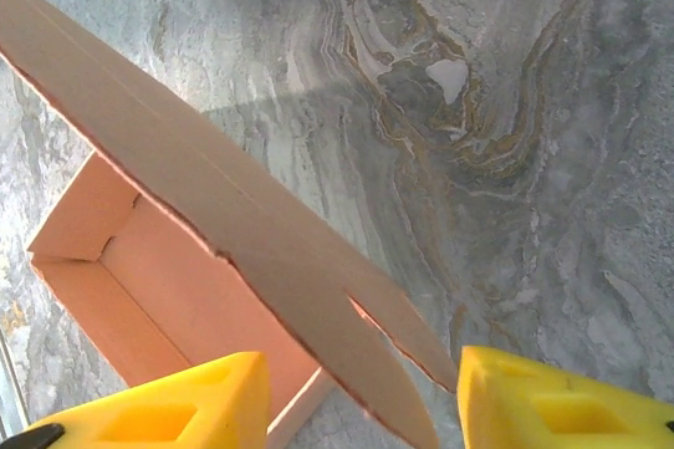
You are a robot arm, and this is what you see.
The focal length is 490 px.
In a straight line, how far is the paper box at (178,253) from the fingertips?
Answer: Approx. 18.8 centimetres
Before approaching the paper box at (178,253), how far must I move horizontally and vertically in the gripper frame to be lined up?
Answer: Left 9.5 centimetres, down 6.8 centimetres
